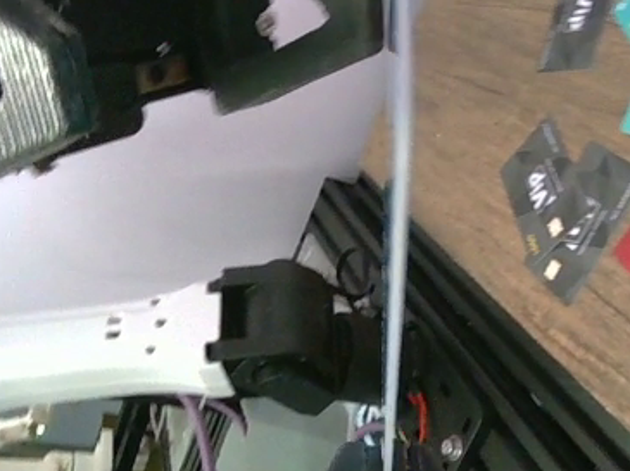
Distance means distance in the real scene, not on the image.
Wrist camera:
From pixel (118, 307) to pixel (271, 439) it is 13 inches.
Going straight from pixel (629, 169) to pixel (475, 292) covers 6 inches.
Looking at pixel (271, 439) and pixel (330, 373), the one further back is pixel (271, 439).
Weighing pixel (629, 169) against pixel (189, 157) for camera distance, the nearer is pixel (629, 169).
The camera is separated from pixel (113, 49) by 8 inches.
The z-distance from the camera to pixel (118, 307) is 17 inches.
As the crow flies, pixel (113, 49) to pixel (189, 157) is 21 inches.
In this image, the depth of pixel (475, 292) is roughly 18 inches.
